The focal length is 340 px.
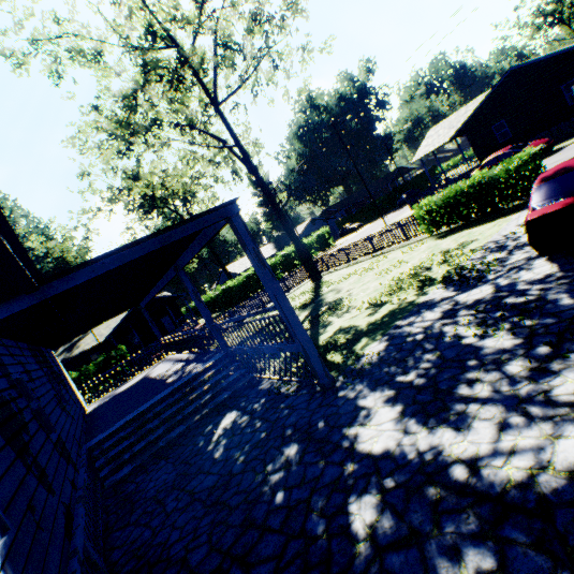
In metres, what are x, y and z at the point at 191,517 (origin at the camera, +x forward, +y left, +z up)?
(5.55, 1.57, -3.77)

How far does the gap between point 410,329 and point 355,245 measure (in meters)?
15.2

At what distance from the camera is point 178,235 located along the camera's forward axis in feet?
20.9

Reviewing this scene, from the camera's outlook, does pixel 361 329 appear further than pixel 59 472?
Yes

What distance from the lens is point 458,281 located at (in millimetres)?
9486

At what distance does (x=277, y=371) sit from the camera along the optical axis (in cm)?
937

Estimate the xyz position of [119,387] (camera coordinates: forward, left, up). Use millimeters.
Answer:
(17935, 8946, -5384)

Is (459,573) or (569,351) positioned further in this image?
(569,351)

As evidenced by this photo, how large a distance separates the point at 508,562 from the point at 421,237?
17578mm

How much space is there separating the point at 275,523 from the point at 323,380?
3.25 meters

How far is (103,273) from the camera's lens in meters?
5.64

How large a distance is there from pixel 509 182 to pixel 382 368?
11166 millimetres

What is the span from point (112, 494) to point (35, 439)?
3453 mm

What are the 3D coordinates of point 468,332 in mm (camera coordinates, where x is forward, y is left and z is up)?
(6636, -3414, -856)

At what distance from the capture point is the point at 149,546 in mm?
5382

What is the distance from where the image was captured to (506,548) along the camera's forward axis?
2912mm

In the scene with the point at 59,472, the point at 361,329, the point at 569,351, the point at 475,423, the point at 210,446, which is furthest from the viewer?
the point at 361,329

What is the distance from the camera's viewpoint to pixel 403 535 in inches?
136

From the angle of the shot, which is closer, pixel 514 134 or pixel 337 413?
pixel 337 413

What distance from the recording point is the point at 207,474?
6.59 metres

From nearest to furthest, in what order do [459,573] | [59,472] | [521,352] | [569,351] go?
[459,573]
[569,351]
[521,352]
[59,472]

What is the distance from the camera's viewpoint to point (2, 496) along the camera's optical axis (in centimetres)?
339

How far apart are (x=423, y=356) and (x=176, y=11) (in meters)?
20.3
